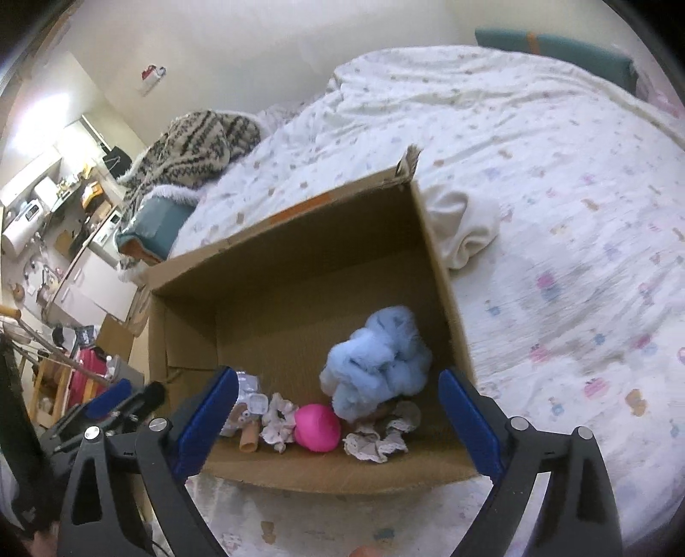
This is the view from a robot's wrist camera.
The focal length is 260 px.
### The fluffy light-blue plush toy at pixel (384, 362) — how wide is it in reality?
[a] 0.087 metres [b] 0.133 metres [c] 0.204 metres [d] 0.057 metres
a

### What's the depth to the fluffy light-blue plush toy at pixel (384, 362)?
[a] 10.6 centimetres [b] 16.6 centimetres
b

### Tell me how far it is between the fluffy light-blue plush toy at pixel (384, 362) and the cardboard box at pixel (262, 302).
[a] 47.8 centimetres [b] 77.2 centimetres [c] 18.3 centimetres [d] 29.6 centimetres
c

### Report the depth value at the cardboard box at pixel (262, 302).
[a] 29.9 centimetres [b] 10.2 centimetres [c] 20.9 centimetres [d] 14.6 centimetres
a

